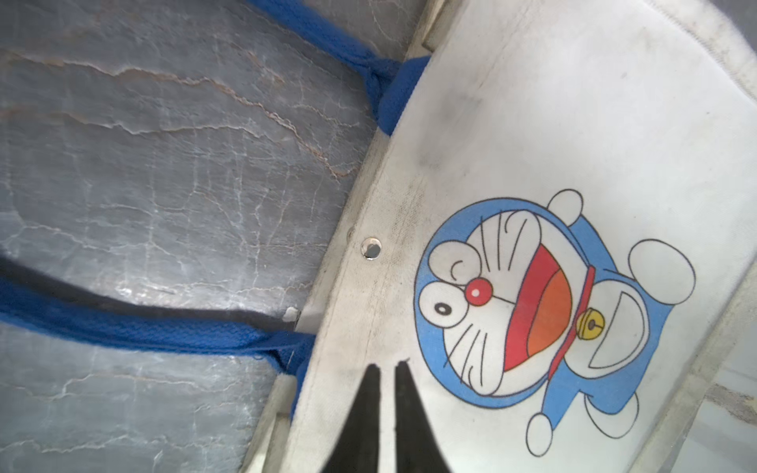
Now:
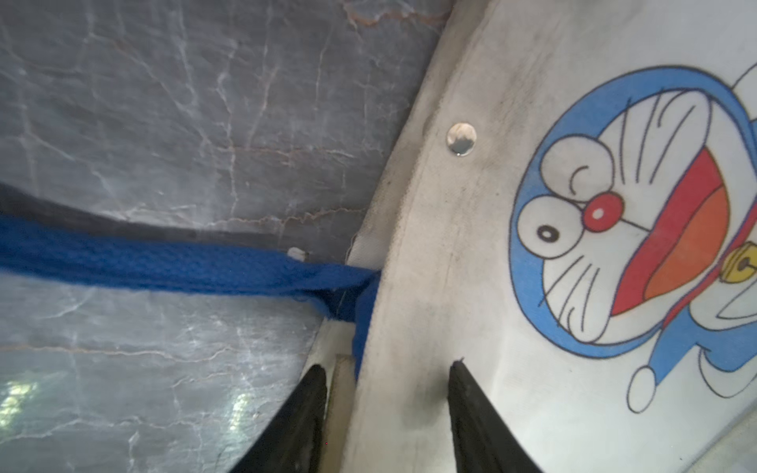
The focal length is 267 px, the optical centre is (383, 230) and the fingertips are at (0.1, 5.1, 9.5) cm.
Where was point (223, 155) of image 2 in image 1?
[252, 249]
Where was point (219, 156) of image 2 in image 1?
[250, 250]
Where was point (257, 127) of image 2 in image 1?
[275, 233]
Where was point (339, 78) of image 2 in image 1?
[325, 203]
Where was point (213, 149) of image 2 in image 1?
[247, 246]
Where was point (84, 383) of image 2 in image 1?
[137, 405]
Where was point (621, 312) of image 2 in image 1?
[512, 368]
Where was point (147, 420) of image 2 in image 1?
[171, 440]
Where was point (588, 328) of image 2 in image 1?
[486, 382]
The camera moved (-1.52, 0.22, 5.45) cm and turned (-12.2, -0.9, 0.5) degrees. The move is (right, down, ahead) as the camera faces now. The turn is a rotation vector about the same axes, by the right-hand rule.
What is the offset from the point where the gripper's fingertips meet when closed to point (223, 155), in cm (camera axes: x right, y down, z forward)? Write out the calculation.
Match in image 1: (252, 249)
Lens distortion: small, but non-square pixels can throw off triangulation
Depth ≈ 8.2 cm
Right of the camera = (x − centre x) × depth / focal length = (223 − 383) × 8.2 / 267 = -4.9 cm
Down from the camera = (y − centre y) × depth / focal length = (155 − 230) × 8.2 / 267 = -2.3 cm
From the fingertips = (right, down, depth) − fingertips = (-4.9, -2.3, 8.2) − (0.1, 5.1, 9.5) = (-5.0, -7.4, -1.3) cm
Between the fingers? no
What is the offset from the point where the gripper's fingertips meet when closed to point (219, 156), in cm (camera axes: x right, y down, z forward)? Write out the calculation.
Match in image 1: (250, 250)
Lens distortion: small, but non-square pixels can throw off triangulation
Depth ≈ 8.2 cm
Right of the camera ≈ -5.1 cm
Down from the camera ≈ -2.1 cm
From the fingertips = (right, down, depth) − fingertips = (-5.1, -2.1, 8.2) − (0.1, 5.1, 9.5) = (-5.2, -7.2, -1.3) cm
Between the fingers? no
